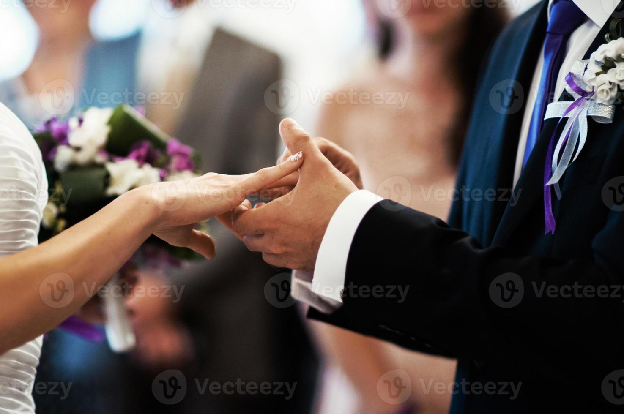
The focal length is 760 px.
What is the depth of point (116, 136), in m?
1.157
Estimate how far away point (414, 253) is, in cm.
79.0
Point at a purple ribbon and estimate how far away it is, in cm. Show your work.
Position in the image: (551, 149)
Edges: (545, 232), (572, 74)
Size in pixels = sqrt((572 - 545)**2 + (232 - 74)**2) = 160 px
Actual size ~ 17.1 cm
Distance from the camera = focal length * actual size / size in pixels = 760 * 17.1 / 160 = 81.2 cm
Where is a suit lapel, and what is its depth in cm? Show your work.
Position in the image: (535, 170)
Edges: (502, 243), (623, 2)
Size in pixels = sqrt((623 - 502)**2 + (243 - 2)**2) = 270 px
Actual size ~ 29.7 cm
Distance from the camera = focal length * actual size / size in pixels = 760 * 29.7 / 270 = 83.6 cm
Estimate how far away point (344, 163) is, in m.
1.042
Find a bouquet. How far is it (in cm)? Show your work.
Position in the image: (106, 175)
Edges: (104, 108), (119, 349)
Size in pixels = sqrt((119 - 104)**2 + (349 - 108)**2) = 241 px
Actual size ~ 36.1 cm
Distance from the camera = focal length * actual size / size in pixels = 760 * 36.1 / 241 = 113.8 cm
